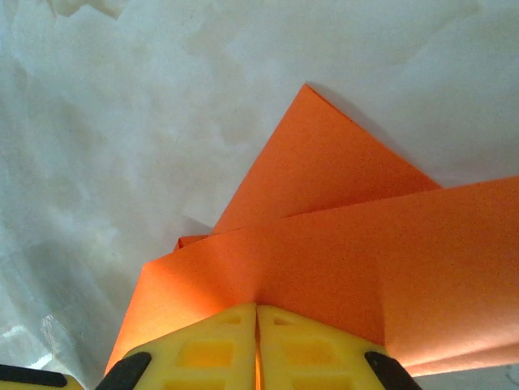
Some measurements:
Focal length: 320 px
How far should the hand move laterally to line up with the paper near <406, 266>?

Right: 29 millimetres

